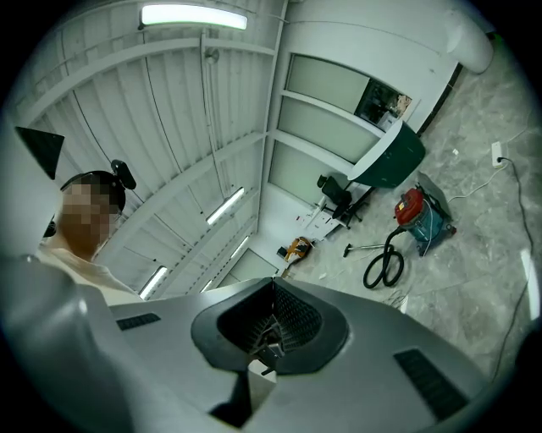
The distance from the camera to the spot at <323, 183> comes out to 290 centimeters.
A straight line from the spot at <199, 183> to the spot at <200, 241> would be 169 centimeters long.
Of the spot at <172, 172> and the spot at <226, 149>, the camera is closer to the spot at <172, 172>.
